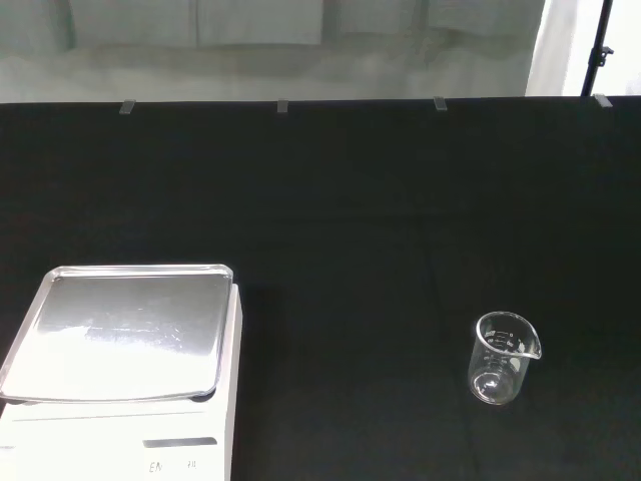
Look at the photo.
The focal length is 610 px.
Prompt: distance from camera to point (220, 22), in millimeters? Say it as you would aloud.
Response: one thousand one hundred eighty-two millimetres

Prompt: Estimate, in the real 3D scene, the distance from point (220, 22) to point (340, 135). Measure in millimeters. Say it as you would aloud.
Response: three hundred ninety-seven millimetres

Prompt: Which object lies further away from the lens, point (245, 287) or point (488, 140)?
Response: point (488, 140)

